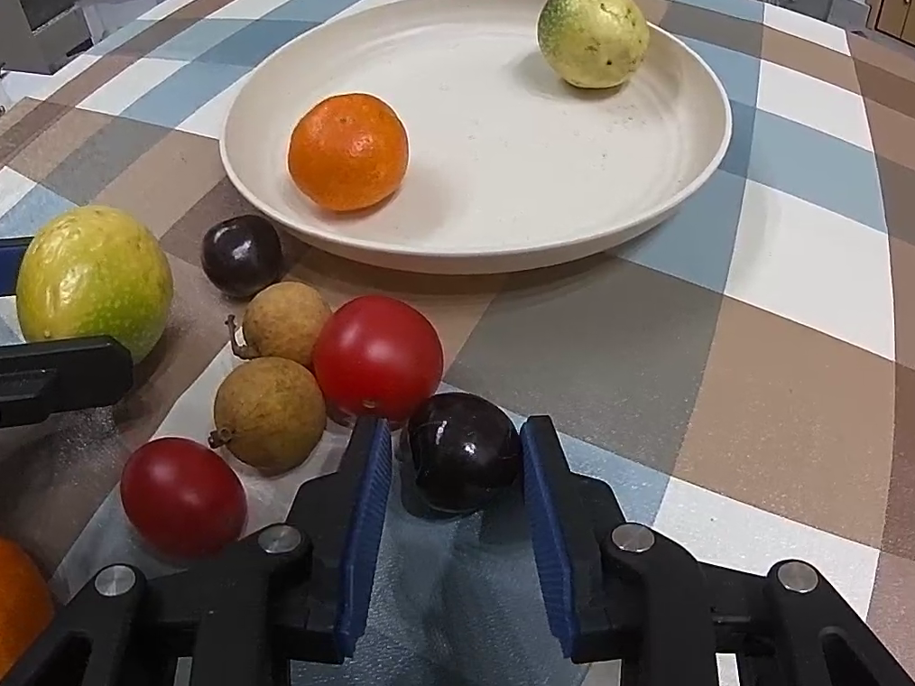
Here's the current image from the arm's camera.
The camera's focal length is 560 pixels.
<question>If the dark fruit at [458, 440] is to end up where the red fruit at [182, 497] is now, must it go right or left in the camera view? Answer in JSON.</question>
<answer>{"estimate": "left"}</answer>
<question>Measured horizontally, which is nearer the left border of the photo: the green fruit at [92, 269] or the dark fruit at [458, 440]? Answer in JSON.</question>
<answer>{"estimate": "the green fruit"}</answer>
